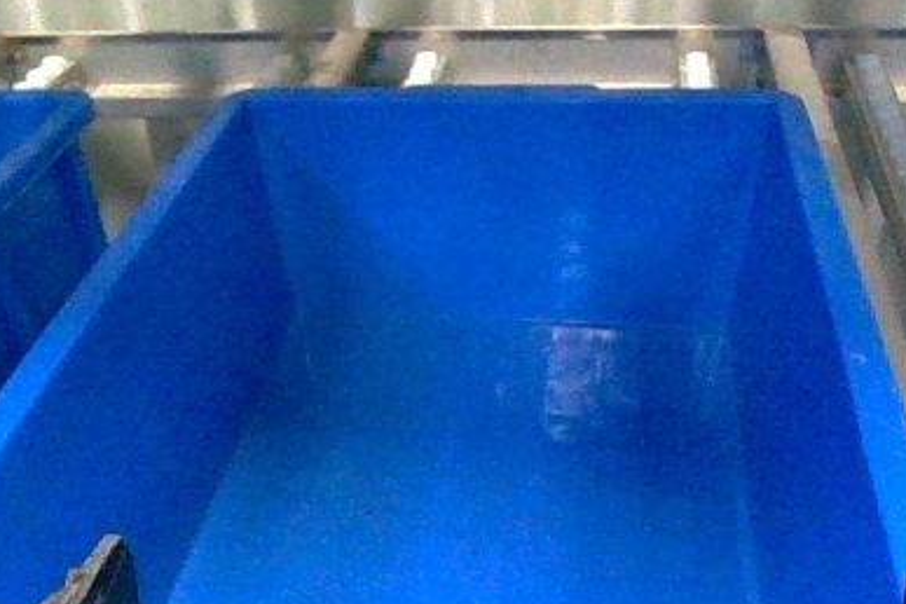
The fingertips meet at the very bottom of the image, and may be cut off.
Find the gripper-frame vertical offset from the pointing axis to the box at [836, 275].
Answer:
11.3 cm down
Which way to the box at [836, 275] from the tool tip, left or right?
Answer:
right
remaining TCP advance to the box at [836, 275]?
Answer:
34.1 cm
